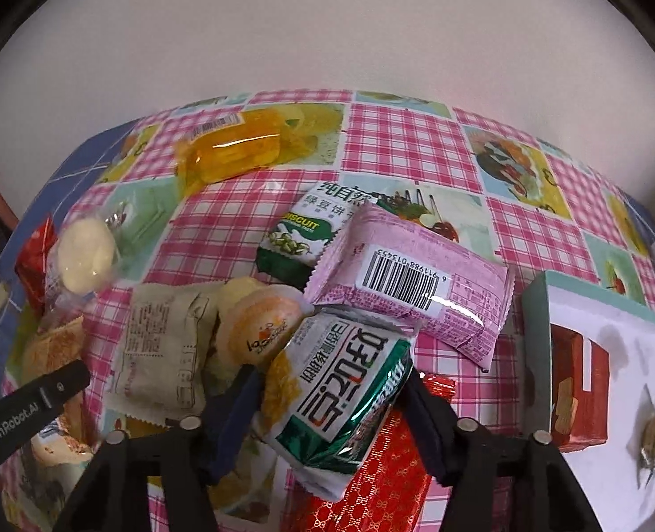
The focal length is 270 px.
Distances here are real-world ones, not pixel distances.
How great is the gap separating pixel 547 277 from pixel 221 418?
17.4cm

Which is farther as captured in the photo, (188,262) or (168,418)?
(188,262)

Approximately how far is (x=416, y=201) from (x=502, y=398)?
0.485ft

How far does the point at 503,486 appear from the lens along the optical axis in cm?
8.6

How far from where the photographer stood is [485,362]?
0.386 feet

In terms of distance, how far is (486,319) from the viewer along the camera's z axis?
4.44 inches

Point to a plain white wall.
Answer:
(322,38)

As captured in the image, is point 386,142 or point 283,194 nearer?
point 283,194

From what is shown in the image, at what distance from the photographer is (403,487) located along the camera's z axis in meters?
0.085

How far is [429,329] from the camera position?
12.0 centimetres

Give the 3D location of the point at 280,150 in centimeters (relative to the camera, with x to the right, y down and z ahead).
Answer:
(-3.9, -9.9, 21.5)

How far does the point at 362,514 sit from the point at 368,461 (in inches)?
0.98

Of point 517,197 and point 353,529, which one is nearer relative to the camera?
point 353,529

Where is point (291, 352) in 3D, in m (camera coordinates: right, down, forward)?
(-0.015, 0.034, 0.105)

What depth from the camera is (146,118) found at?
320mm

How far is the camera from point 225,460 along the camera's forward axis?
0.060 meters

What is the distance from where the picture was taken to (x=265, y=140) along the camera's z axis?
0.650 ft

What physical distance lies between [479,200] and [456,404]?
162 millimetres

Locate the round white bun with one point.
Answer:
[85,256]
